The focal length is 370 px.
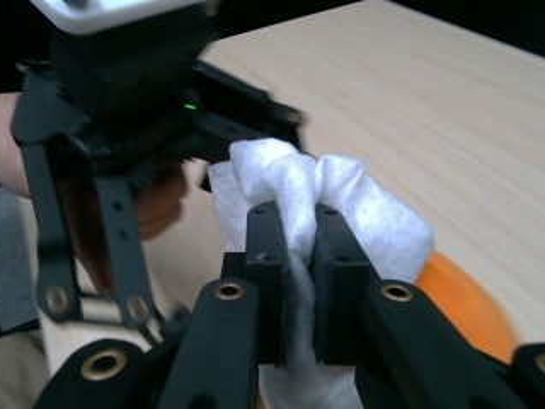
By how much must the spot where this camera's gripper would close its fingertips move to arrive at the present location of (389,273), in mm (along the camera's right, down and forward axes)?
(35, 16, 11)

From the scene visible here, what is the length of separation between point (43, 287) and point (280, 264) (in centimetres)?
7.4

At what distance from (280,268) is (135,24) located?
8.2 cm

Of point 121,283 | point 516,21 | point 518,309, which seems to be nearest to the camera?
point 121,283

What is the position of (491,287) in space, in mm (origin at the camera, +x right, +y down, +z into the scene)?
(142, 54, 248)

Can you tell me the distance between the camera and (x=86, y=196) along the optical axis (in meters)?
0.13

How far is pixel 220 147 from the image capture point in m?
0.15

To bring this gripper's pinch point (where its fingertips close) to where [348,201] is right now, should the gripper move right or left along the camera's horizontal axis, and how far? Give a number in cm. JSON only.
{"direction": "right", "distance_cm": 2.1}

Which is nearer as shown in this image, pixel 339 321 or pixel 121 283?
pixel 339 321

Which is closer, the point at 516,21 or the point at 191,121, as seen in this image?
the point at 191,121

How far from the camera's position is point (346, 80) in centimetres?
44.0

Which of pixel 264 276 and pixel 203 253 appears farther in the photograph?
pixel 203 253

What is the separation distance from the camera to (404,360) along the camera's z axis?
2.10 inches

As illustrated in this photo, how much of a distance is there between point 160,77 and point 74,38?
0.03 m

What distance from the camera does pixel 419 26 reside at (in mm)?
547

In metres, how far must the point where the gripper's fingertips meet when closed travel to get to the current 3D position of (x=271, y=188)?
0.01

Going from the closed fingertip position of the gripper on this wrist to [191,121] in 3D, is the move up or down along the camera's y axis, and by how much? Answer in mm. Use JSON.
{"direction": "up", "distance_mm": 38}

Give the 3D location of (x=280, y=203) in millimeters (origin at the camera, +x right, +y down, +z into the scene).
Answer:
(2, 0, 101)

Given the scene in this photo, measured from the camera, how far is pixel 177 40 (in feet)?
0.37

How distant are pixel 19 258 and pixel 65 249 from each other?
1.24 metres

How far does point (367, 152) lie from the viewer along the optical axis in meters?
0.35

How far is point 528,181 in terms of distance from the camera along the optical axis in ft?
1.04

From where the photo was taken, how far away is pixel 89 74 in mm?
104

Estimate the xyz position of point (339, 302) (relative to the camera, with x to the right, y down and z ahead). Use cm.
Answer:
(1.3, 1.9, 7.4)

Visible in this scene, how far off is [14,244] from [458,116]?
1.28 m

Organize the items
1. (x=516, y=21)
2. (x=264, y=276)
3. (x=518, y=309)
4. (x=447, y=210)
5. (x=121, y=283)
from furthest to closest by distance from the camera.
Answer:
(x=516, y=21)
(x=447, y=210)
(x=518, y=309)
(x=121, y=283)
(x=264, y=276)

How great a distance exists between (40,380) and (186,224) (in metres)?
0.18
